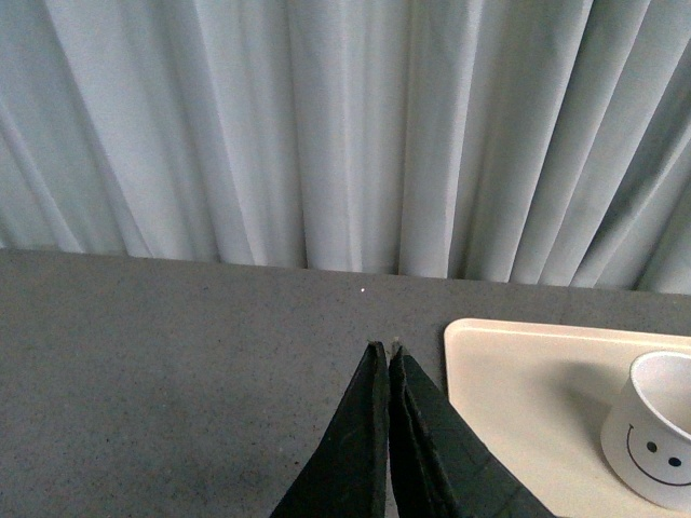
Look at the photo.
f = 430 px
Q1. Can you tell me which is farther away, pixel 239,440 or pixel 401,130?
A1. Pixel 401,130, I'd say.

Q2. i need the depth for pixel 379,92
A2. Depth: 49.4 centimeters.

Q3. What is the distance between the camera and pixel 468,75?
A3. 43.5 centimeters from the camera.

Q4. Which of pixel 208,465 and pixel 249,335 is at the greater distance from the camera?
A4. Pixel 249,335, I'd say.

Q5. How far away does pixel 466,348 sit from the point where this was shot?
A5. Pixel 466,348 sits about 48.5 centimeters away.

